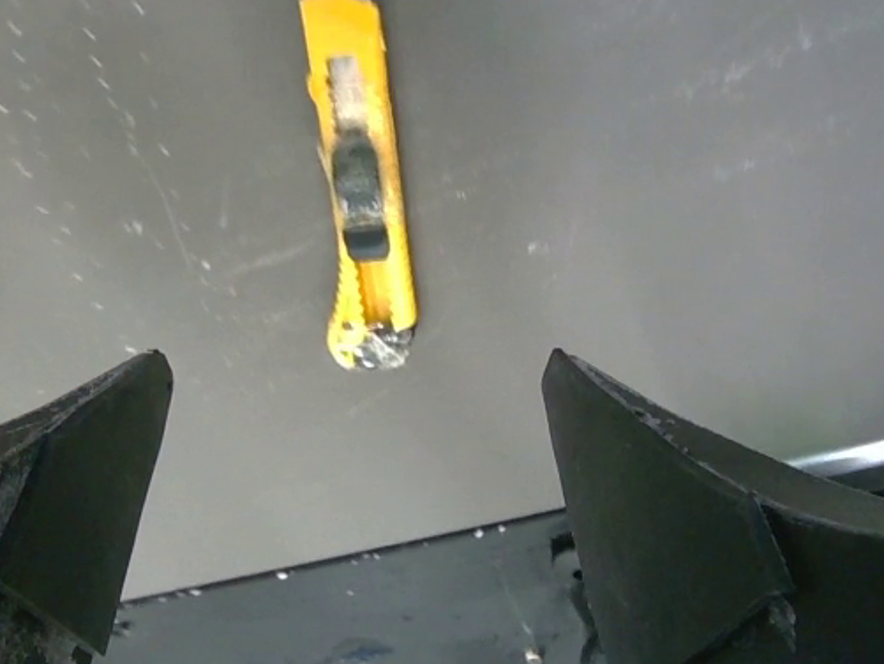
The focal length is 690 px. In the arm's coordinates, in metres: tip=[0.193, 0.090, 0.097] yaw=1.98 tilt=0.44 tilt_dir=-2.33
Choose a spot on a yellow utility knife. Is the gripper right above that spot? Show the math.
Yellow utility knife: pixel (374, 318)
Going straight down, the gripper lands at: (406, 217)
Gap right in the image ≈ -0.010 m
Gap up in the image ≈ -0.037 m
Image right, in the arm's axes = (cos(yaw), sin(yaw)) = (cos(1.98), sin(1.98)) = (-0.398, 0.917)
Image up, in the arm's axes = (-sin(yaw), cos(yaw)) = (-0.917, -0.398)
Move = gap right × image right + gap up × image up = -0.010 × (-0.398, 0.917) + (-0.037) × (-0.917, -0.398) = (0.038, 0.006) m
Target = tip + move = (0.193, 0.090) + (0.038, 0.006) = (0.231, 0.096) m
Distance to move = √(0.038² + 0.006²) = 0.038 m
Lined up (within 0.02 m)? 0.038 ≥ 0.02, so no
